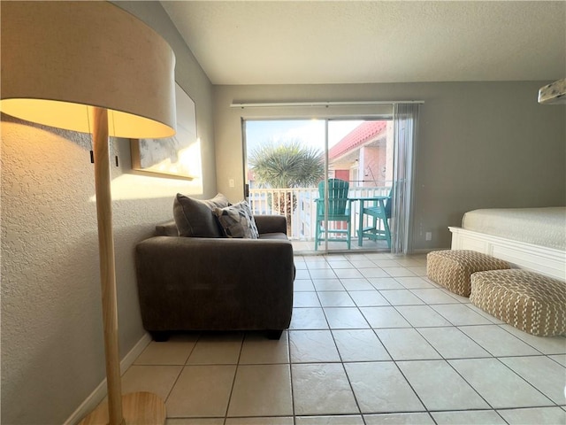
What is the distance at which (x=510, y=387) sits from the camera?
1.02m

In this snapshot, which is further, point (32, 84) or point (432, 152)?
point (432, 152)

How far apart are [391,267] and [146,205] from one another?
260 centimetres

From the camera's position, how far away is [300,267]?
8.77 feet

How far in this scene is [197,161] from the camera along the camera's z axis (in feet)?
7.28

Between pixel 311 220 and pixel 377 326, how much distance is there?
2542 millimetres

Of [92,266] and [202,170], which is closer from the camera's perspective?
[92,266]

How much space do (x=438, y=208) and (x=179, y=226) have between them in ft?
11.1

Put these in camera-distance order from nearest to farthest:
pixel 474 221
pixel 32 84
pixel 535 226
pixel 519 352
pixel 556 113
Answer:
pixel 32 84
pixel 519 352
pixel 535 226
pixel 474 221
pixel 556 113

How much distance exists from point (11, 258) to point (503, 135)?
15.5 ft

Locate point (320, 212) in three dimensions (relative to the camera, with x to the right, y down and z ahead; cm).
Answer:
(57, 1, 325)

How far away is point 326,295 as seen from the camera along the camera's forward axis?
6.40ft

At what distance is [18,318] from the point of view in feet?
2.24

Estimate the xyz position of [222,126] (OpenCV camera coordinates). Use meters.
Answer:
(-0.83, -1.19, 2.97)

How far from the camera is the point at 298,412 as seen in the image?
918 mm

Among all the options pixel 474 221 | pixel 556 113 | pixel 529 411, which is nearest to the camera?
pixel 529 411

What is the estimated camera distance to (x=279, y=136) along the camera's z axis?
3422 mm

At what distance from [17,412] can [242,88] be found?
3.22m

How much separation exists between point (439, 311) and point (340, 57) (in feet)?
8.52

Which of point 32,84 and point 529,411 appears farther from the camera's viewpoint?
point 529,411

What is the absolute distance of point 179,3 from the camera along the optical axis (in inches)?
63.3

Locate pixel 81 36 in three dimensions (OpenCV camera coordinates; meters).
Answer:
(-0.46, -0.40, 0.49)

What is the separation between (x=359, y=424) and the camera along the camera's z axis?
2.85 feet
